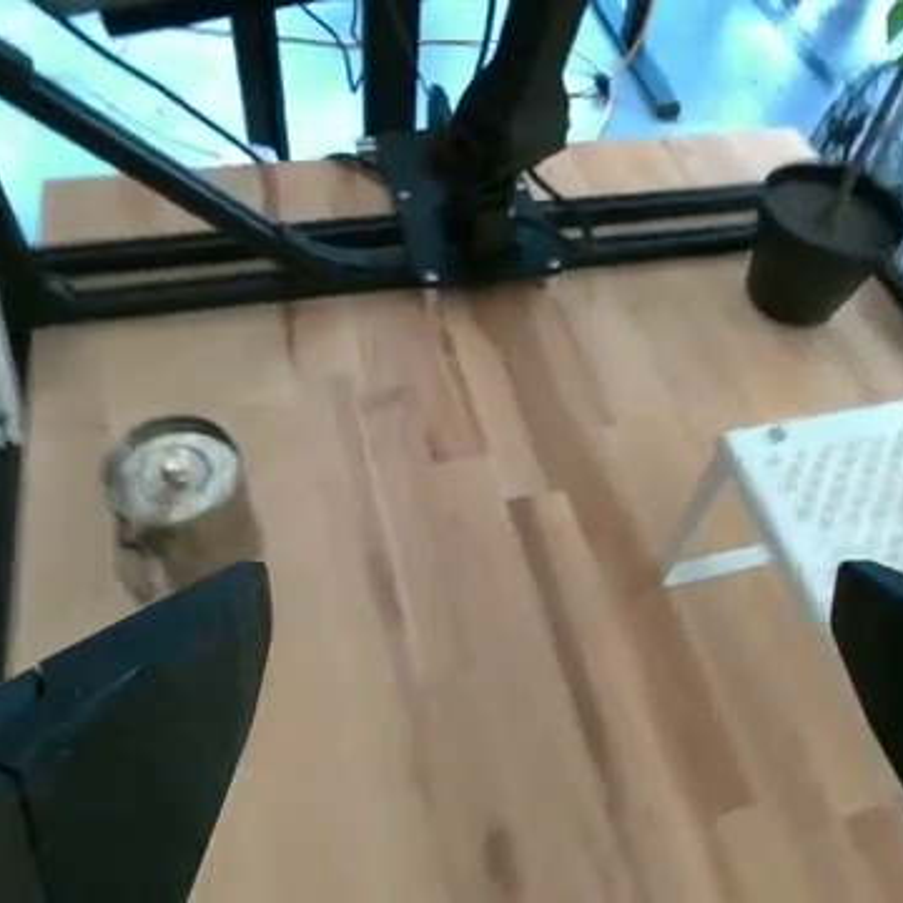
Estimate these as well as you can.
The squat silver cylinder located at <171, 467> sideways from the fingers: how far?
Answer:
Probably 0.194 meters to the left.
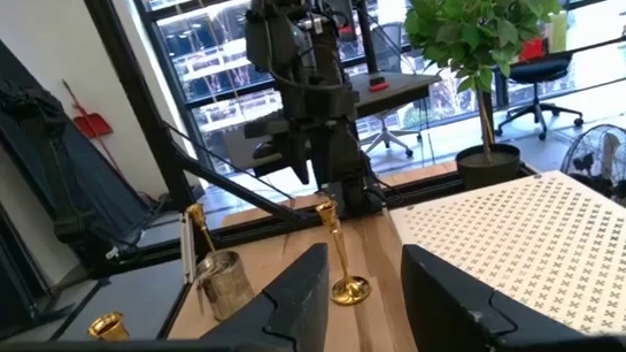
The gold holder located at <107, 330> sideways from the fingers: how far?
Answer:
Probably 0.228 meters to the left.
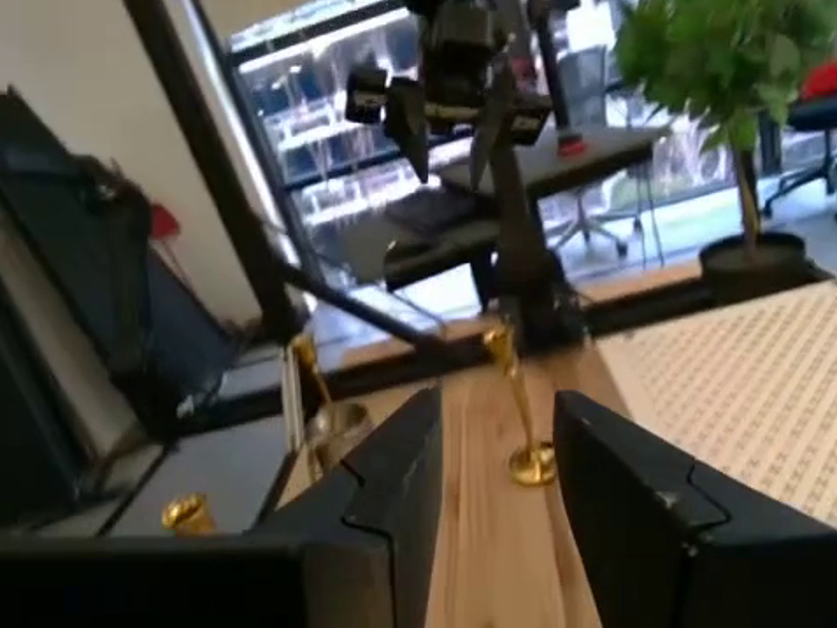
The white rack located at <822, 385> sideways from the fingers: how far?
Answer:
Probably 0.224 meters to the right.
